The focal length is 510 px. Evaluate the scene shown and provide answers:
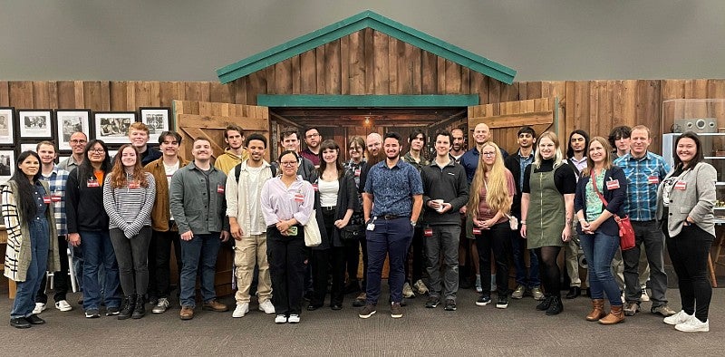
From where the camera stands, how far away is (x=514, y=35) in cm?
865

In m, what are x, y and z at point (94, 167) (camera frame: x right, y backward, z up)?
(-2.46, -4.67, 0.10)

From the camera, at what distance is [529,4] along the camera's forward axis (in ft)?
28.4

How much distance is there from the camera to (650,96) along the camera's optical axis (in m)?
6.48

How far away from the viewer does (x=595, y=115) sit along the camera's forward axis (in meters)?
6.50

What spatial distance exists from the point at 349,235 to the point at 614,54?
6.45 m

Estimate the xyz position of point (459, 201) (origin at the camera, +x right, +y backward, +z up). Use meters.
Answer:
(0.90, -4.68, -0.21)

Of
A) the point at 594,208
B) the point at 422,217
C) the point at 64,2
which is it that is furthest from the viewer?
the point at 64,2

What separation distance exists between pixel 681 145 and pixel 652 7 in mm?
5766

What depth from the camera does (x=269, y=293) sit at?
4.75 m

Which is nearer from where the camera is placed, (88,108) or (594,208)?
(594,208)

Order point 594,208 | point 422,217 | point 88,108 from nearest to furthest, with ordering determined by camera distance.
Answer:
point 594,208
point 422,217
point 88,108

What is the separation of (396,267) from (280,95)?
9.72ft

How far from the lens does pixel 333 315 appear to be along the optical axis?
459cm

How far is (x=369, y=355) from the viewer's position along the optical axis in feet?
11.8

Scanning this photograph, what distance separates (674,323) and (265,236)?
11.7 ft

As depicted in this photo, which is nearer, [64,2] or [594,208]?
[594,208]

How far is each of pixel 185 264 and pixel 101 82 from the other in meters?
2.99

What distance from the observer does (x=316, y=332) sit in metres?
4.11

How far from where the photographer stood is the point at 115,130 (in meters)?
6.24

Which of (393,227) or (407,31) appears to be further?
(407,31)

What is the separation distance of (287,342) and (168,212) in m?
1.82

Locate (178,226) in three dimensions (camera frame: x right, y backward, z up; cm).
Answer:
(-163, -453, -42)
